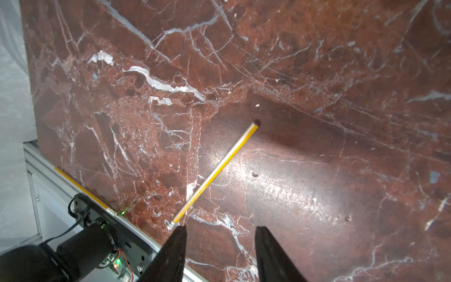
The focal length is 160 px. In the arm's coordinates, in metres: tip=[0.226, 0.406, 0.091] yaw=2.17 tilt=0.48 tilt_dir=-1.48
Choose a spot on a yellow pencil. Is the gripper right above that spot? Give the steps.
Yellow pencil: pixel (254, 126)
Where the gripper would land: (253, 175)
Error right in the picture ≈ -0.001 m
Error up in the picture ≈ 0.048 m
Picture right, in the arm's axes = (cos(yaw), sin(yaw)) = (cos(2.17), sin(2.17)) = (-0.564, 0.826)
Picture up, in the arm's axes = (-sin(yaw), cos(yaw)) = (-0.826, -0.564)
Move = error right × picture right + error up × picture up = -0.001 × (-0.564, 0.826) + 0.048 × (-0.826, -0.564) = (-0.039, -0.028) m
Target = tip + move = (0.226, 0.406) + (-0.039, -0.028) = (0.187, 0.378) m
Length of the move = √((-0.039)² + (-0.028)²) = 0.048 m
Lined up (within 0.02 m)? 0.048 ≥ 0.02, so no
